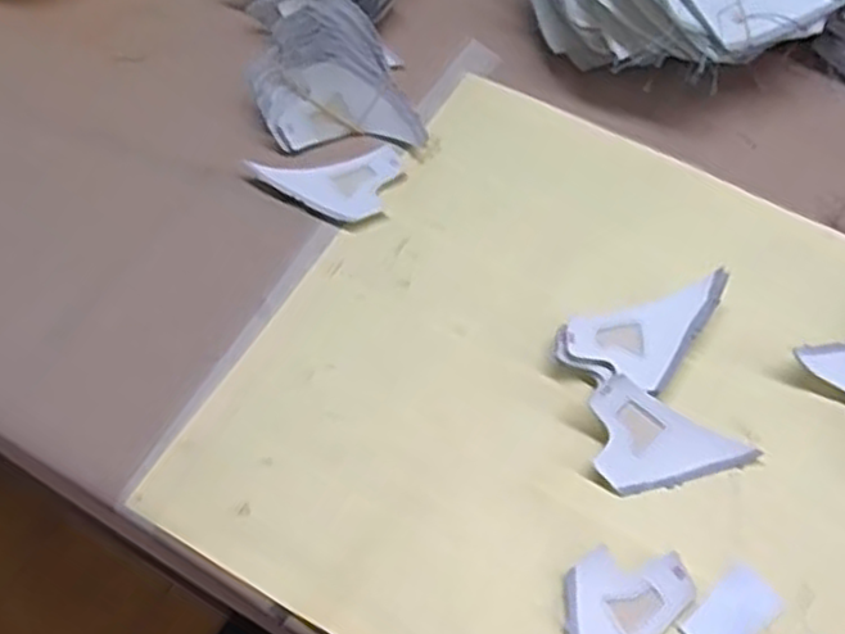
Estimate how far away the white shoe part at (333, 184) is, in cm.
48.4
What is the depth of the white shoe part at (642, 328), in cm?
43.5
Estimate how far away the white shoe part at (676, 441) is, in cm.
41.3
